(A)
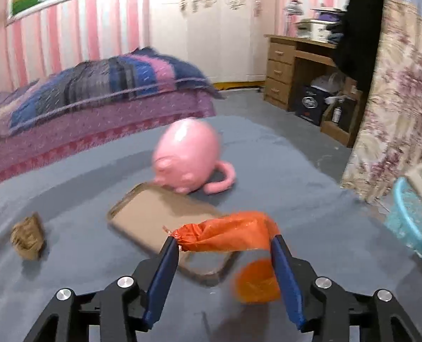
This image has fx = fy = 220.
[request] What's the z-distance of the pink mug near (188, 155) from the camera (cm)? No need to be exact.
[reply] Looks like 24 cm.
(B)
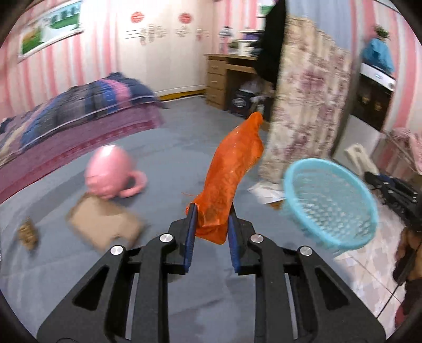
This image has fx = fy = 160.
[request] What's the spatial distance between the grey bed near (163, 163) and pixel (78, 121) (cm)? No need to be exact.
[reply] 80 cm or so.
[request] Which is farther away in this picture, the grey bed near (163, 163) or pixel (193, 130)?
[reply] Pixel (193, 130) is farther.
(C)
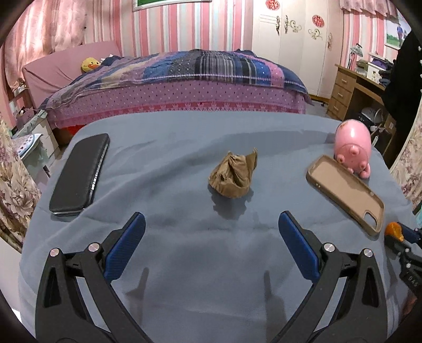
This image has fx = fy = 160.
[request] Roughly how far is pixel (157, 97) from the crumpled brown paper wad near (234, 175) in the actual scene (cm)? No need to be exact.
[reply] It's about 89 cm.
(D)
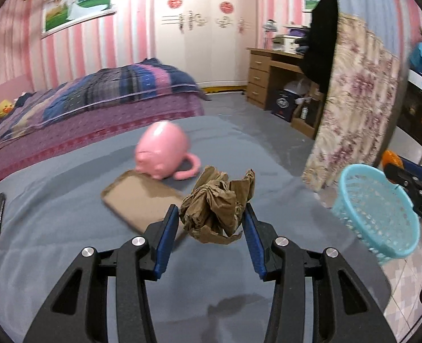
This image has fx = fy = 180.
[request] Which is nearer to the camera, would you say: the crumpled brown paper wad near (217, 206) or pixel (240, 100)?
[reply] That's the crumpled brown paper wad near (217, 206).
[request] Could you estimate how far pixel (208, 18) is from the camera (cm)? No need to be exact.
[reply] Looks like 169 cm.
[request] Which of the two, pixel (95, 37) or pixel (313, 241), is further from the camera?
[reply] Pixel (95, 37), by depth.
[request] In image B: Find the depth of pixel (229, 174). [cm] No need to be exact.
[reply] That's 10 cm.
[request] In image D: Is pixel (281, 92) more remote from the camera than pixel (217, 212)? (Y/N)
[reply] Y
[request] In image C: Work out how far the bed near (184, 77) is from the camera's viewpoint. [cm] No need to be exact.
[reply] About 80 cm from the camera.
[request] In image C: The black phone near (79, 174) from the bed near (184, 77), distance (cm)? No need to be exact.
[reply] approx 81 cm
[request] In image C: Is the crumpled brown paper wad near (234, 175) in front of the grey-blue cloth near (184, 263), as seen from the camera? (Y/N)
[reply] N
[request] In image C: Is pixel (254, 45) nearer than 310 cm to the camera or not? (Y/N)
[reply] Y
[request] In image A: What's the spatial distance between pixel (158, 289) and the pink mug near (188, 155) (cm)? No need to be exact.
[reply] I'd say 17 cm.
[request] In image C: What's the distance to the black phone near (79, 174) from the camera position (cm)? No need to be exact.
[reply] Roughly 17 cm from the viewpoint.
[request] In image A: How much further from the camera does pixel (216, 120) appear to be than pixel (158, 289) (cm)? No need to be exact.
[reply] Roughly 35 cm.
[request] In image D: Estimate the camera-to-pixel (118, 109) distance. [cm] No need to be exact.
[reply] Maybe 83 cm.
